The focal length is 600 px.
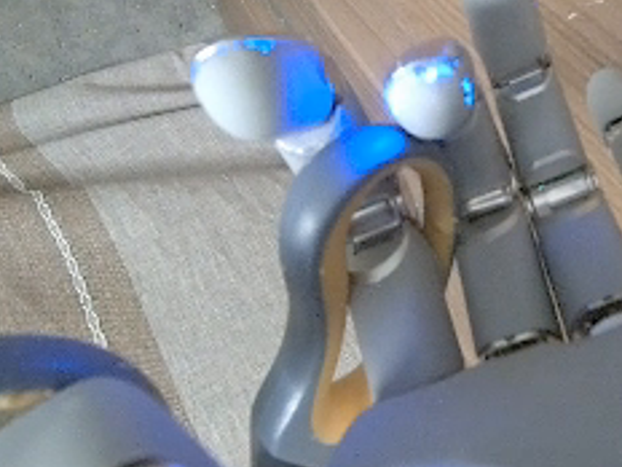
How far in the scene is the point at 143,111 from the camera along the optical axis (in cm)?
99.1

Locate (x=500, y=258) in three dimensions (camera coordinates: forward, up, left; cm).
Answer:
(10.4, -0.4, -3.5)

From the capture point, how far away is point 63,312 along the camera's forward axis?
2.653 feet

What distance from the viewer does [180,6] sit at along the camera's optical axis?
3.358ft

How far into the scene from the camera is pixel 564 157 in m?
0.11

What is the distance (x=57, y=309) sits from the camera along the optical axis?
0.81 m

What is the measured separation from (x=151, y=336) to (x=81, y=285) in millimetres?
123

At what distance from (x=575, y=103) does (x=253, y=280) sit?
1.940ft

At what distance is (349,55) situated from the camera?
19.99 inches

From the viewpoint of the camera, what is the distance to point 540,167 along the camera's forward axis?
112mm

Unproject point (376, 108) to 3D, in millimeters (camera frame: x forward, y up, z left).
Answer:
(492, 96, -58)

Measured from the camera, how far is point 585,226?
4.02 inches

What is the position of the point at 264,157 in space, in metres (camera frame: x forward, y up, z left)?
(0.919, 0.107, 0.060)

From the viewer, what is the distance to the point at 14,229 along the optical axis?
2.926ft
